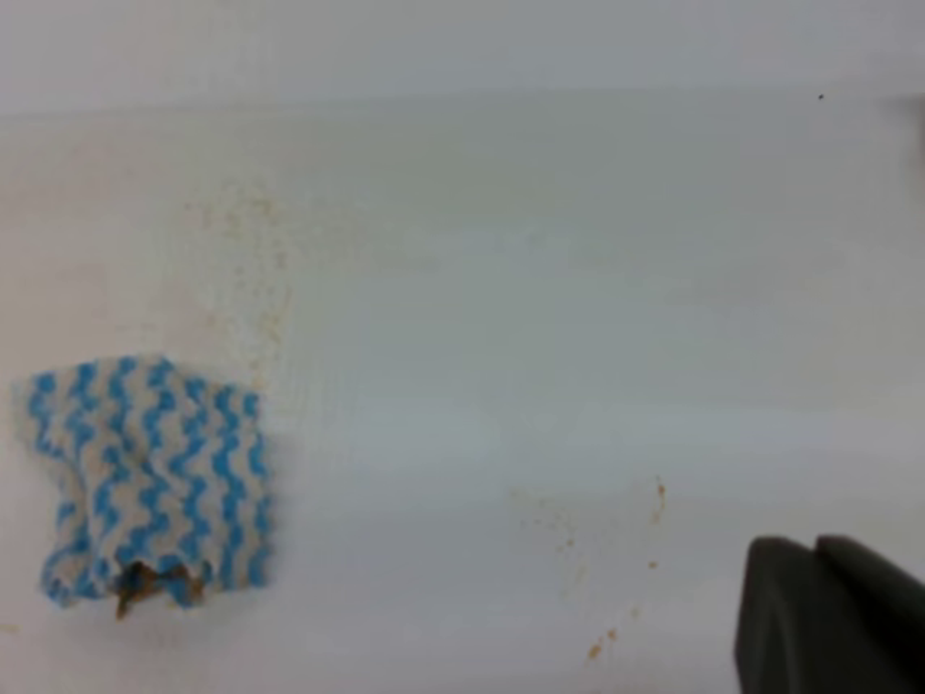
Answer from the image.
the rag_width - 7 cm
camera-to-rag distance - 29 cm
